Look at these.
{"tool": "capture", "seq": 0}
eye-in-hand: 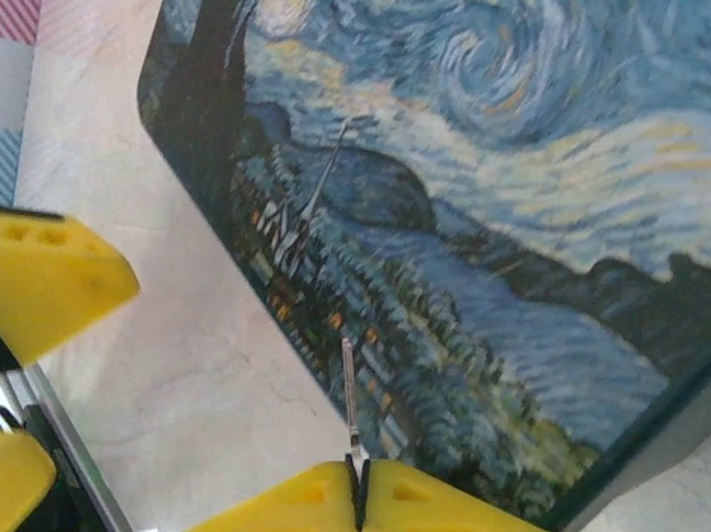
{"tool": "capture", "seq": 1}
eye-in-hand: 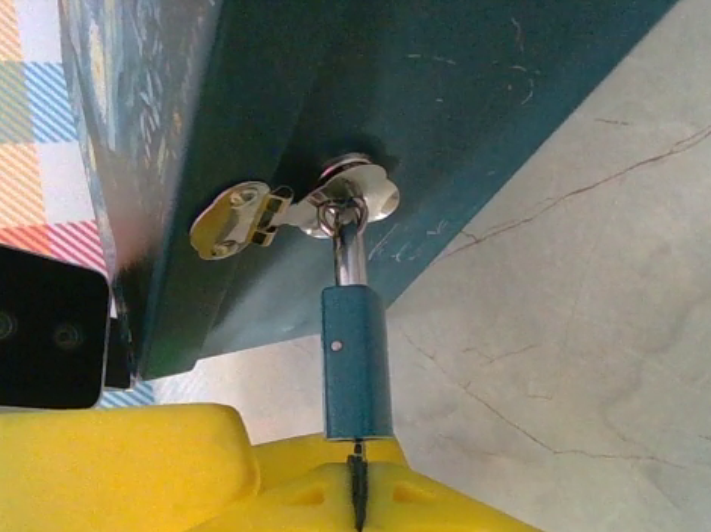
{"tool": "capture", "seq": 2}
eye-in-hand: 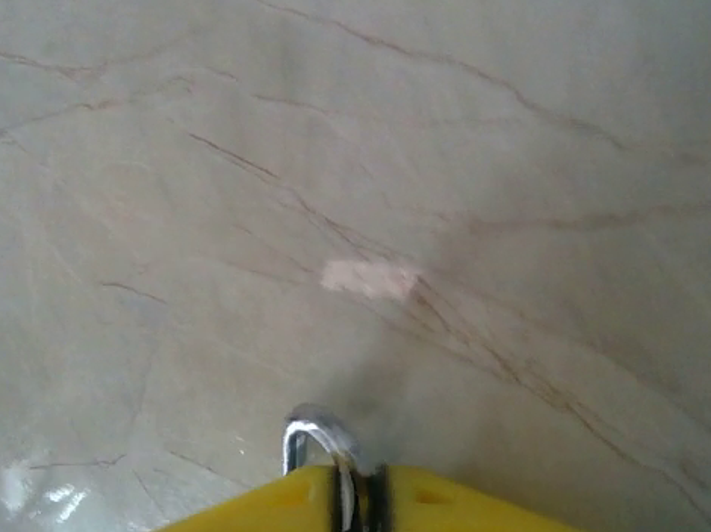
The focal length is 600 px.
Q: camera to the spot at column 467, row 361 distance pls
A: 82 mm.
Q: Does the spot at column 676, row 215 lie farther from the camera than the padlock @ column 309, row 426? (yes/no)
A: No.
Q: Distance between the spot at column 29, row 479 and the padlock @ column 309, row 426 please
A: 120 mm.
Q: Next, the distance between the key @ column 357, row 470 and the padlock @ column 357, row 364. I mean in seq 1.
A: 18 mm.
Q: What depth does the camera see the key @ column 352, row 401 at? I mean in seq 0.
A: 110 mm.
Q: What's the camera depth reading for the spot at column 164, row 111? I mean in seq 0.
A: 177 mm.
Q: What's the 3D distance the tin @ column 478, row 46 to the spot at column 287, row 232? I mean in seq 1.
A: 53 mm.
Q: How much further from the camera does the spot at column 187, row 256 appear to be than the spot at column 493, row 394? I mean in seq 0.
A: 226 mm.
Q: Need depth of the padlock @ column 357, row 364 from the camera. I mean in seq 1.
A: 98 mm.
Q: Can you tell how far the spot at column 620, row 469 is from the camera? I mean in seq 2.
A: 76 mm.
